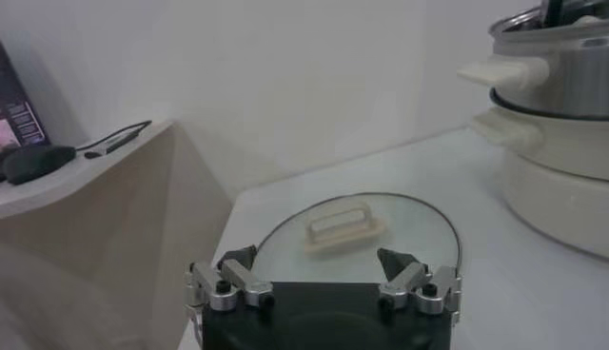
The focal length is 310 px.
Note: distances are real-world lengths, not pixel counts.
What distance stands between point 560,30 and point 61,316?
1.19m

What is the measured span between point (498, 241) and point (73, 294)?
1.00 m

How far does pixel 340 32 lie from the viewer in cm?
57.3

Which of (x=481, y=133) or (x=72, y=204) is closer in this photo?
(x=481, y=133)

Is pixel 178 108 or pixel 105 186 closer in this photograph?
pixel 178 108

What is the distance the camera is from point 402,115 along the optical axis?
0.64 meters

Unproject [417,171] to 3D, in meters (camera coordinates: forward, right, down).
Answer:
(0.544, 0.194, -0.008)

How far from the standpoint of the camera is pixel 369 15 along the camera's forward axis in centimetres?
56.1

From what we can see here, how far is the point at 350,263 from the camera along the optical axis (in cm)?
39.4

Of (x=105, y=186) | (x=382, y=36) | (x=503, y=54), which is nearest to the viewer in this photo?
(x=503, y=54)

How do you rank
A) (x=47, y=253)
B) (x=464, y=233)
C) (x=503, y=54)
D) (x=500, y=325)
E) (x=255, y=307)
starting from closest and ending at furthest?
(x=255, y=307), (x=500, y=325), (x=503, y=54), (x=464, y=233), (x=47, y=253)

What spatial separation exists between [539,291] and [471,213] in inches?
5.35

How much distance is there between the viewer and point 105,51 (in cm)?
58.3

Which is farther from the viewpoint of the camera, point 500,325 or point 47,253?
point 47,253

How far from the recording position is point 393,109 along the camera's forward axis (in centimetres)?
63.5

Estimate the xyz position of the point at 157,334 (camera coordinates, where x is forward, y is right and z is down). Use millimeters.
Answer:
(903, -432, 459)

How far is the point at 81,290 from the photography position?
0.83 m

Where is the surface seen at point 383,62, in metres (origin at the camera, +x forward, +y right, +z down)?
(0.596, 0.147, -0.217)

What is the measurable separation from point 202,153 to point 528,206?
58.0 centimetres

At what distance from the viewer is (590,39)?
0.740 feet

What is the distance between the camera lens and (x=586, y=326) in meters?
0.25

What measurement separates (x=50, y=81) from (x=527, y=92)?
0.78m

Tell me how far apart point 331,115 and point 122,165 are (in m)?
0.47
